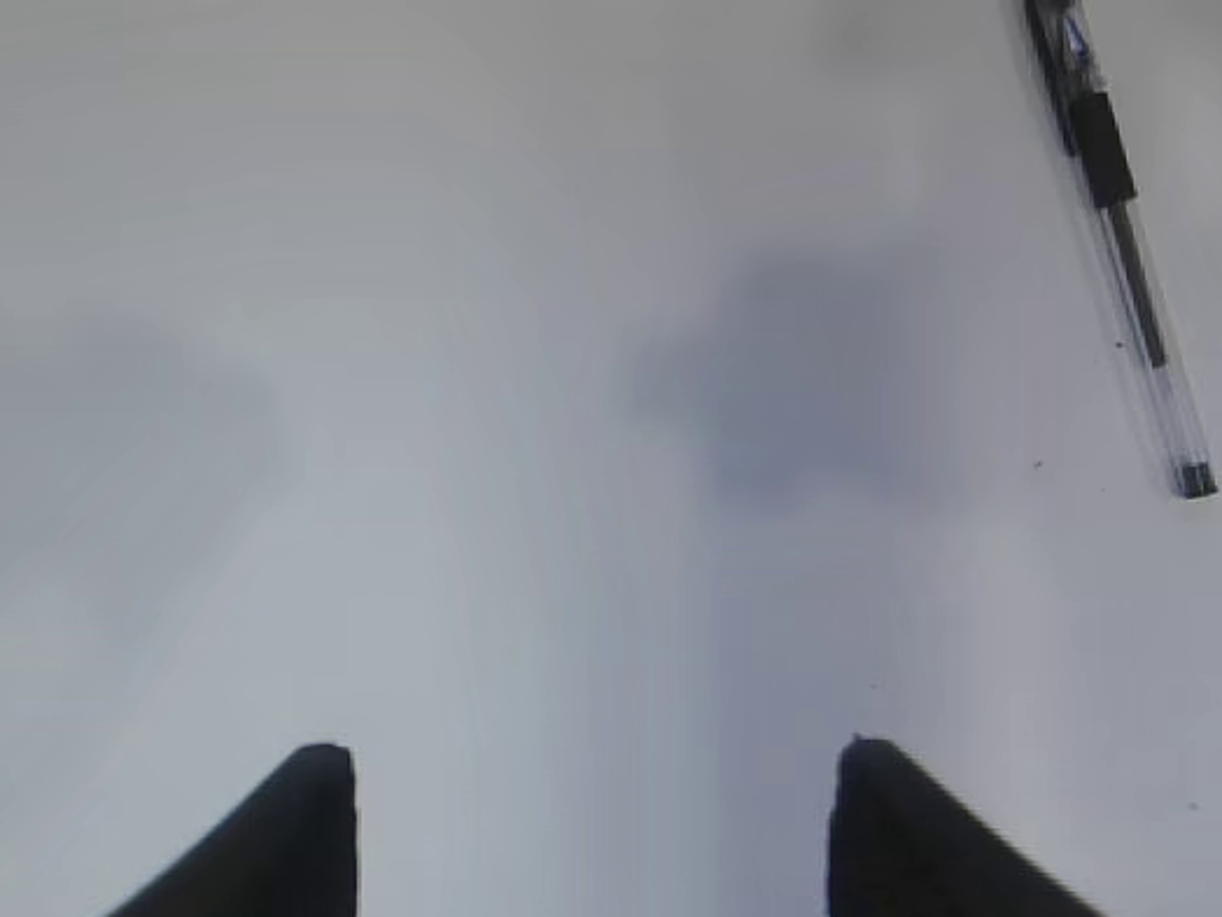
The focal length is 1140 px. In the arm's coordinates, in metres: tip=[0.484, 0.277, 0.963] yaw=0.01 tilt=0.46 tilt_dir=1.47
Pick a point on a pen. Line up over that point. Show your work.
Pen: at (1076, 92)
Where the gripper would land: (543, 700)
Error right in the image ≈ 0.142 m
Error up in the image ≈ 0.165 m
Image right, in the arm's axes = (cos(yaw), sin(yaw)) = (cos(0.01), sin(0.01)) = (1.000, 0.010)
Image up, in the arm's axes = (-sin(yaw), cos(yaw)) = (-0.010, 1.000)
Move = error right * image right + error up * image up = 0.142 * (1.000, 0.010) + 0.165 * (-0.010, 1.000) = (0.140, 0.166) m
Target = tip + move = (0.484, 0.277) + (0.140, 0.166) = (0.624, 0.443) m
Length of the move = sqrt(0.140^2 + 0.166^2) = 0.217 m
Already lined up (within 0.02 m)? 0.217 >= 0.02, so no
